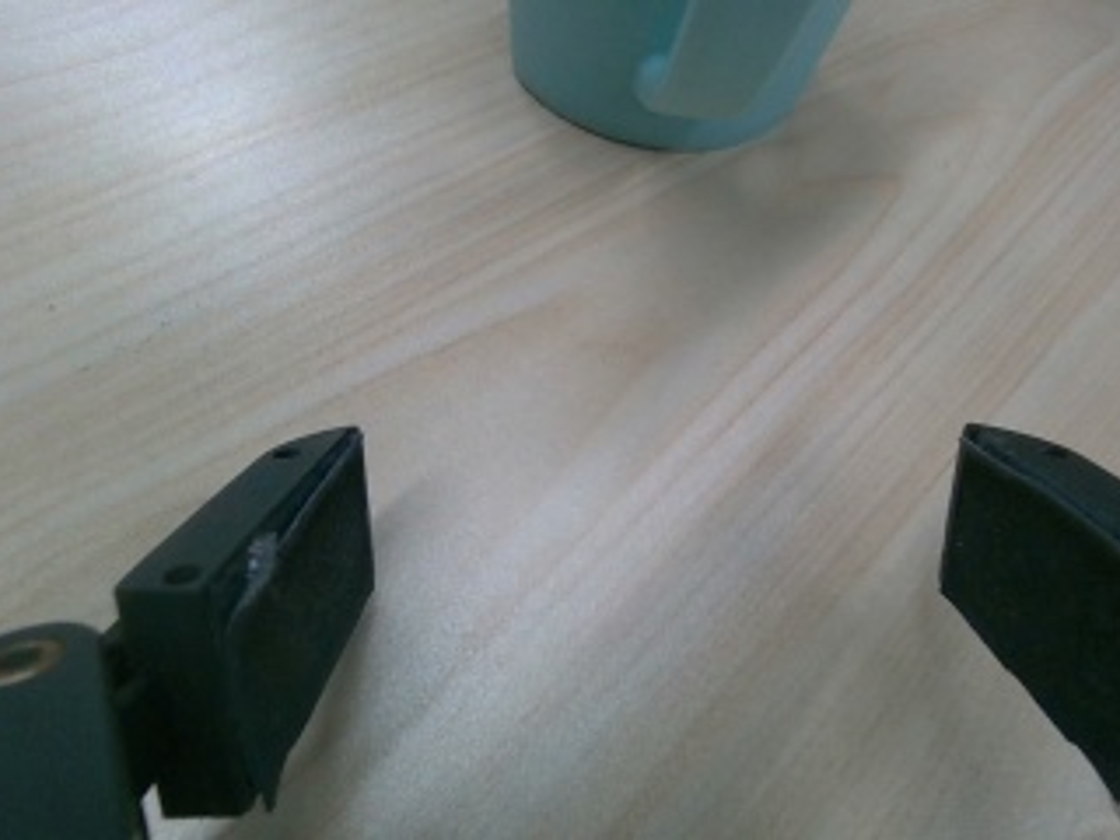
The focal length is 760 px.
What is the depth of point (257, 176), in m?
0.142
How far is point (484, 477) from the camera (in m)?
0.117
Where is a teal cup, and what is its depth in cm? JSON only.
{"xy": [673, 75], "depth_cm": 11.8}
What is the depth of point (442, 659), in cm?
10.2
